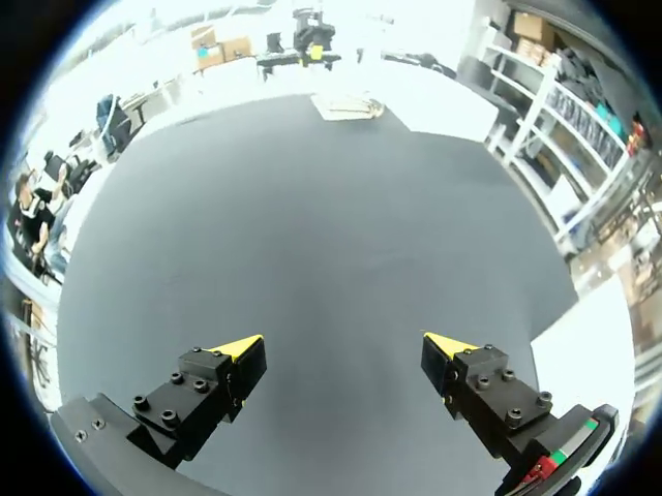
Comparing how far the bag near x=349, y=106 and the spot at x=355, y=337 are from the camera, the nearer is the spot at x=355, y=337.
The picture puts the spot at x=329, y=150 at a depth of 0.413 m.
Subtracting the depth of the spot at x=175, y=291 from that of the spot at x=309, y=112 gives 0.273 m.
